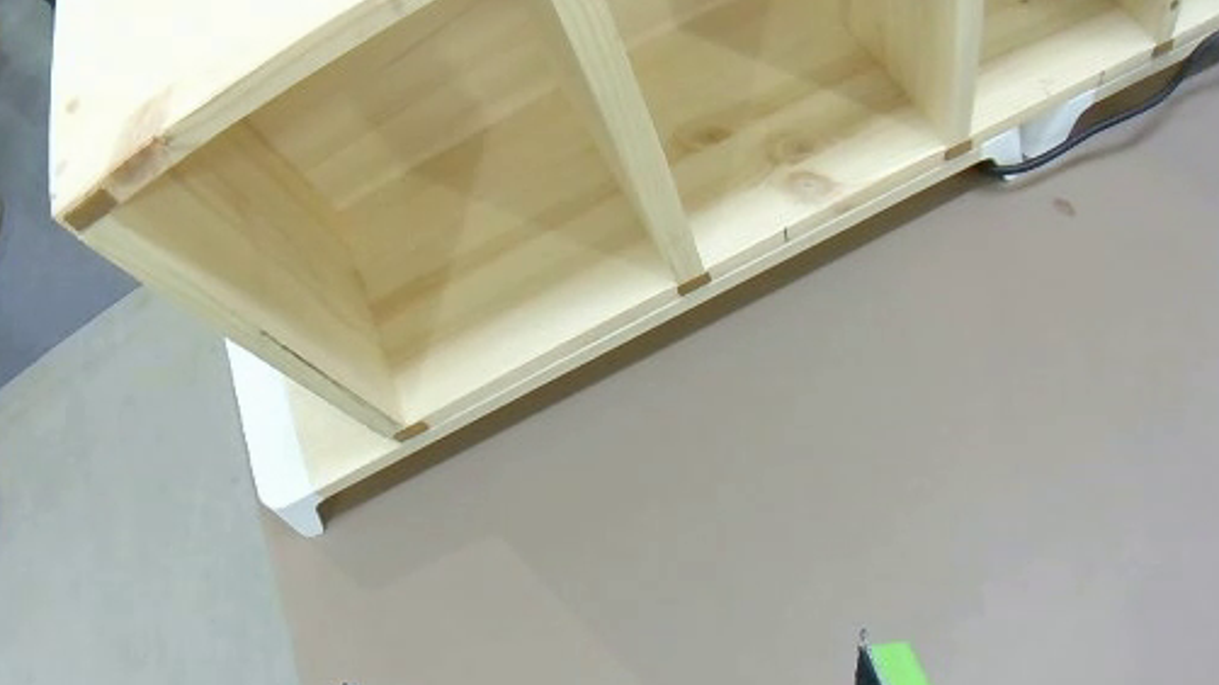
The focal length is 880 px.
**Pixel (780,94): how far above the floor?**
7.3 cm

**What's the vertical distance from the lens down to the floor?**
51.1 cm

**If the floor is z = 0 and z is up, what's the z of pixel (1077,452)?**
0.0 cm

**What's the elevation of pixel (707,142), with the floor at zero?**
7.3 cm

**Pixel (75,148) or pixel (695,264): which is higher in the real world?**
pixel (75,148)

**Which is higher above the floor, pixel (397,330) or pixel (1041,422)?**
pixel (397,330)

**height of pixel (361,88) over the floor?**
15.0 cm

